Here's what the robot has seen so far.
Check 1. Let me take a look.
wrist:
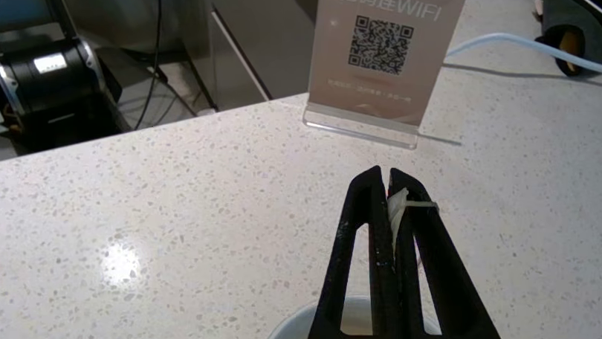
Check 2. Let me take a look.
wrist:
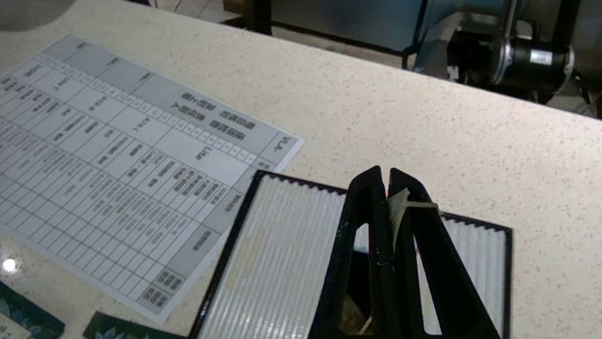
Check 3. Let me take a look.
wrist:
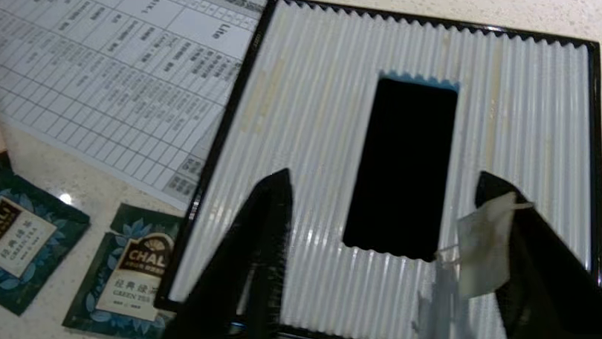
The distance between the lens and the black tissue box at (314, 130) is seventeen centimetres.
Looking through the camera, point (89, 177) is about thirty-five centimetres away.
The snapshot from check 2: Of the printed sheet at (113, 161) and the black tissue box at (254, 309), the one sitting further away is the printed sheet.
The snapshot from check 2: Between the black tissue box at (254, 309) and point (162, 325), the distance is seventeen centimetres.
